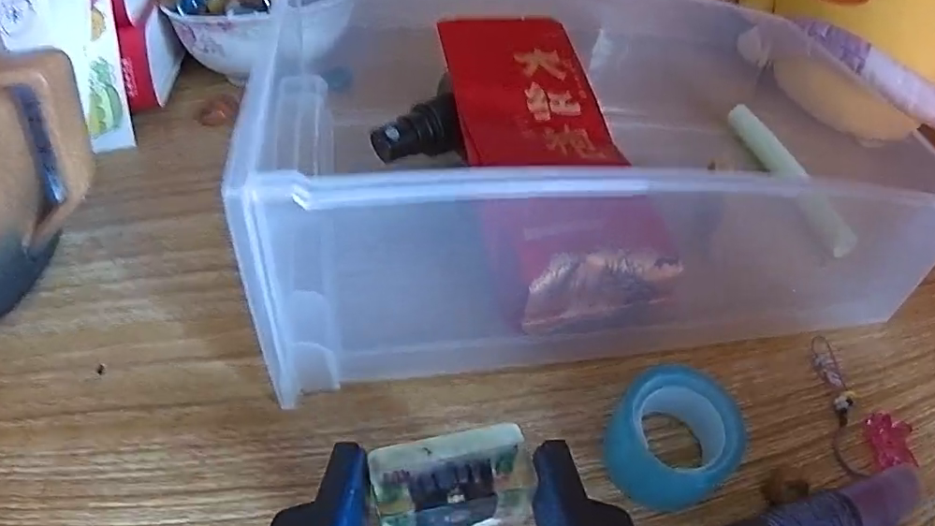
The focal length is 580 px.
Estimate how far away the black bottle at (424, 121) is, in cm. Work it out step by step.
Actual span ≈ 3.2 cm
Endpoints: (370, 133), (457, 114)
Span in pixels = sqrt((457 - 370)^2 + (133 - 114)^2) = 89 px
Depth = focal length * actual span / span in pixels = 580 * 3.2 / 89 = 20.9 cm
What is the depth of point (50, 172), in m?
0.171
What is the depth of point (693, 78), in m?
0.268
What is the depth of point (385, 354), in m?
0.154
